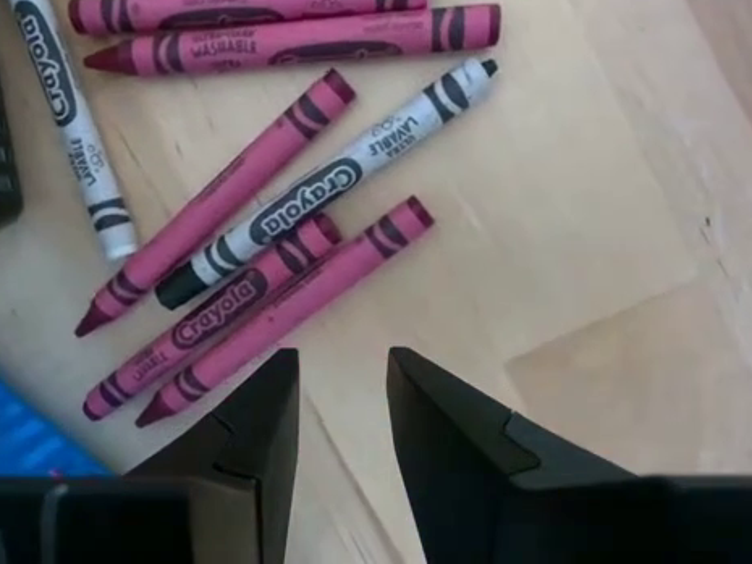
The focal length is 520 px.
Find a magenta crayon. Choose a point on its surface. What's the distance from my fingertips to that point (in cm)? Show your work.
Where the fingertips would meet: pixel (352, 366), depth ≈ 10.9 cm
Magenta crayon: pixel (458, 28), depth ≈ 10.4 cm
Ahead = object depth - fingertip depth = 10.4 - 10.9 = -0.5 cm
Right of the fingertips ≈ 2.1 cm
Down from the fingertips ≈ -6.9 cm
Distance = sqrt(ahead^2 + right^2 + down^2) = sqrt((-0.5)^2 + 2.1^2 + (-6.9)^2) = 7.2 cm
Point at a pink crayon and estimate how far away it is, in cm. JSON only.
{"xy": [397, 230], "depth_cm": 11.5}
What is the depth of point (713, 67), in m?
0.10
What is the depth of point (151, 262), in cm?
12.6
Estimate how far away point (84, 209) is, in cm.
13.4
